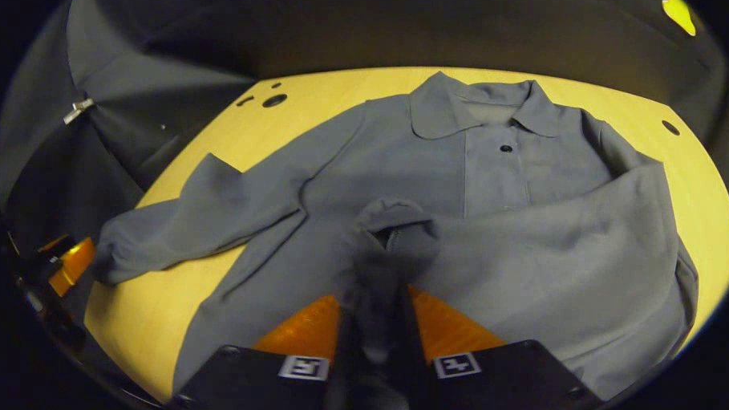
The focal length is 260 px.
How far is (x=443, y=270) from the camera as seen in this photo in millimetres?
178

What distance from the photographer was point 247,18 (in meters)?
0.315

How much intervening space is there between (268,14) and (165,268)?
0.479m

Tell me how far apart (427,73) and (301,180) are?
0.343 meters

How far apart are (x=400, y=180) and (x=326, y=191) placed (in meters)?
0.076

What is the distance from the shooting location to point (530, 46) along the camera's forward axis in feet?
0.989

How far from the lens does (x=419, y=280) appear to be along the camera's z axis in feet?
0.577

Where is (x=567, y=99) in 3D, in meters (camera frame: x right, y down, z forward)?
(0.357, -0.198, 0.307)

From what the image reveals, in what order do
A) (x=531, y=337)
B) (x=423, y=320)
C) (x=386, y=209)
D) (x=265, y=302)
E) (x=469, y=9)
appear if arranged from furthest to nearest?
(x=469, y=9) > (x=386, y=209) > (x=265, y=302) > (x=531, y=337) > (x=423, y=320)

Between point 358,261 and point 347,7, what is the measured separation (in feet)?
1.445

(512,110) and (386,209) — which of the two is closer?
(386,209)

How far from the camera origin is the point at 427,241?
0.653 ft

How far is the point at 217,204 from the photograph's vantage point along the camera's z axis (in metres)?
0.247

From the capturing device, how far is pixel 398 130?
30.1cm

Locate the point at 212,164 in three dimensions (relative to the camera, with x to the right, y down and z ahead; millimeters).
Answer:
(-176, -49, 258)

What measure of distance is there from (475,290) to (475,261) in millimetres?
27

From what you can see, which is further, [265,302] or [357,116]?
[357,116]

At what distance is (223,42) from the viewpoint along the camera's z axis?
370 millimetres

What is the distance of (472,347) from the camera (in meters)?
0.076

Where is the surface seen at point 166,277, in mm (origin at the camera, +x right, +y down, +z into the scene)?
(-224, 101, 217)

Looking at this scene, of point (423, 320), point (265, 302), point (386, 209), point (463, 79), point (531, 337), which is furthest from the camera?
point (463, 79)

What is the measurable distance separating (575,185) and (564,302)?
148 mm
